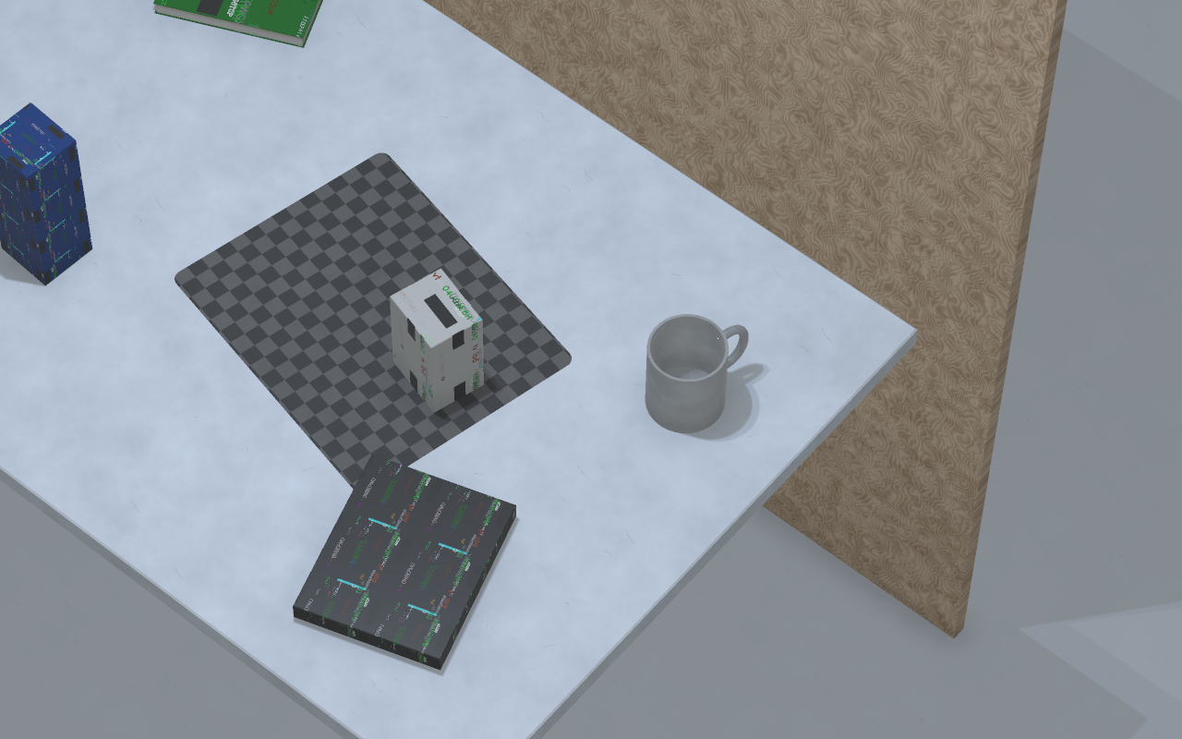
Prompt: Are the camera and the mug at (689,371) separated by more than 3.5 m?
Response: yes

Prompt: Is the box at (404,562) less than 7.6 m away from where the picture was taken?
Response: yes

Prompt: Estimate depth: pixel (462,522).
Response: The depth is 4.31 m.

